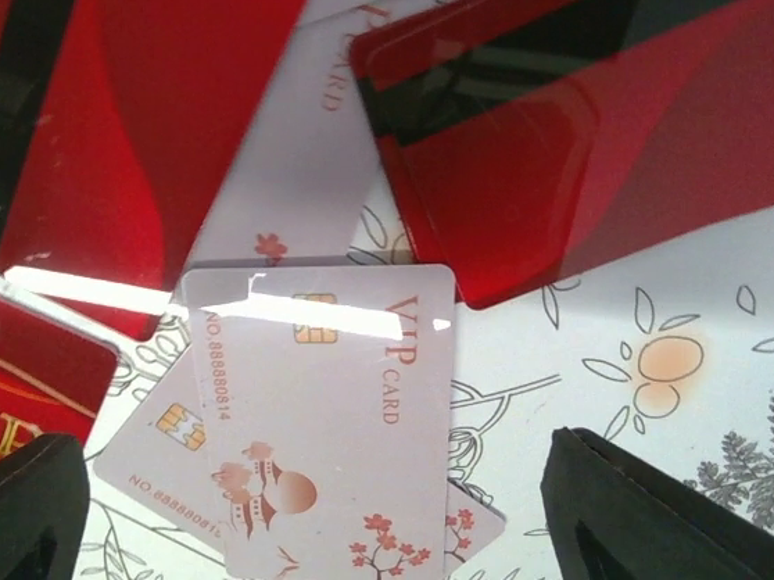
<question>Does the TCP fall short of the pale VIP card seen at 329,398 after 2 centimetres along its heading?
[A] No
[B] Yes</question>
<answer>[B]</answer>
